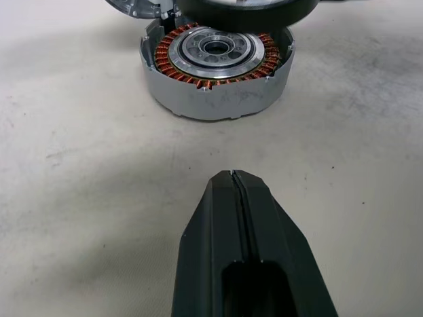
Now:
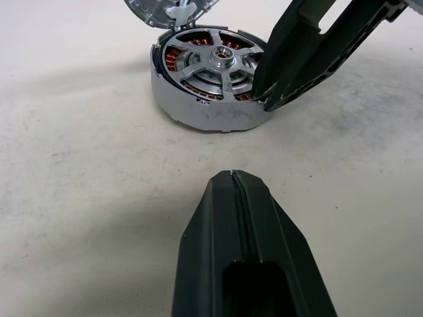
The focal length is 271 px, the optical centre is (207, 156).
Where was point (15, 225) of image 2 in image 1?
[17, 244]
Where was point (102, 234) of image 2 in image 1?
[115, 249]
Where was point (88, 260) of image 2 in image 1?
[104, 281]
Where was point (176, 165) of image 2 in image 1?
[186, 162]
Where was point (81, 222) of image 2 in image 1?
[90, 237]
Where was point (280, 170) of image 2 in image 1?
[300, 161]
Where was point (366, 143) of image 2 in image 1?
[389, 124]
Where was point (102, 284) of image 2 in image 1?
[123, 308]
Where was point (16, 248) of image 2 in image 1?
[23, 271]
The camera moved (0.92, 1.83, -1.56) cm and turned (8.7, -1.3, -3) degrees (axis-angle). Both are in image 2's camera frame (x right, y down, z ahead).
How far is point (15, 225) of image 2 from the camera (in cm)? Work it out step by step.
Same point in image 1: (17, 244)
Lens distortion: small
With the camera's turn undone = (17, 244) rotated by (-8.7, 1.3, 3) degrees = (9, 280)
Shift in y = 280 - 225 = 55 px
Pixels from centre = 280 - 156 = 124 px
Depth = (focal length * move down - pixels from centre * move ahead) / shift = (271 * 1.83 - 124 * (-1.56)) / 55 = (495.93 - (-193.44)) / 55 = 689.37 / 55 = 12.5 cm
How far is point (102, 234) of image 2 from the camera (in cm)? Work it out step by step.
Same point in image 1: (115, 249)
Lens distortion: small
With the camera's turn undone = (115, 249) rotated by (-8.7, 1.3, 3) degrees = (110, 292)
Shift in y = 292 - 234 = 58 px
Pixels from centre = 292 - 156 = 136 px
Depth = (focal length * move down - pixels from centre * move ahead) / shift = (271 * 1.83 - 136 * (-1.56)) / 58 = (495.93 - (-212.16)) / 58 = 708.09 / 58 = 12.2 cm
